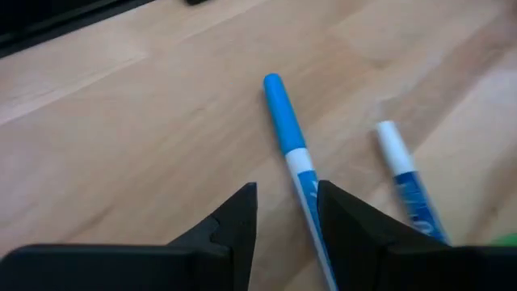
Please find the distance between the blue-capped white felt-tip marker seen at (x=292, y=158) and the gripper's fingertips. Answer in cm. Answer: 1.4 centimetres
